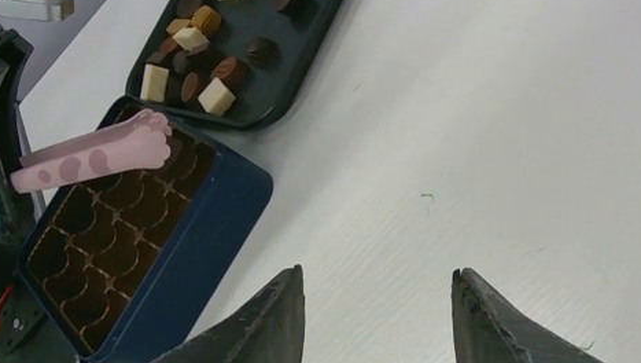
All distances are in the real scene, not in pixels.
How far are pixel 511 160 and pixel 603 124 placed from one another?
56 mm

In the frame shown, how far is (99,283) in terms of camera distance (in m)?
0.49

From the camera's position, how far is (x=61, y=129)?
0.73 metres

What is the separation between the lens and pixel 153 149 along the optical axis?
1.314 feet

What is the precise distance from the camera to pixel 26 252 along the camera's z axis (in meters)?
0.55

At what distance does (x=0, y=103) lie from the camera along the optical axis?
0.39 m

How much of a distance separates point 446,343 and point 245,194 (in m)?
0.19

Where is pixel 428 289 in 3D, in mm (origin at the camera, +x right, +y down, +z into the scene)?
(66, 65, 351)

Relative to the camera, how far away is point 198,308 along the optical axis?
458mm

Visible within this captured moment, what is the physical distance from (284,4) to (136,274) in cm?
26.2

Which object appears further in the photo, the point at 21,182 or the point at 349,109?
the point at 349,109

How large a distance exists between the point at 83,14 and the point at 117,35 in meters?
0.13

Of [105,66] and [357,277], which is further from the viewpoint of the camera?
[105,66]

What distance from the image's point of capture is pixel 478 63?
40.1 cm

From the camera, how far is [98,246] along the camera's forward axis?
51.4cm

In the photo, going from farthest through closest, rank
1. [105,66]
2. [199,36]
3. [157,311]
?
1. [105,66]
2. [199,36]
3. [157,311]

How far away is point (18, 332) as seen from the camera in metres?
0.59

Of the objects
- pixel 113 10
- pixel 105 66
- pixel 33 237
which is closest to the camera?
pixel 33 237

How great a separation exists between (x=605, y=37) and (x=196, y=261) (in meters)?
0.32

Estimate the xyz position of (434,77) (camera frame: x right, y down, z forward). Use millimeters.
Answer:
(82, -73, 420)

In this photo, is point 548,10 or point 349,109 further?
point 349,109

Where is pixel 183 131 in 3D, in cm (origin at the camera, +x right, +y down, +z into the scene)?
(-10.7, -3.9, 48.7)

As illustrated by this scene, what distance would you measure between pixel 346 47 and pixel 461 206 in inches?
7.54
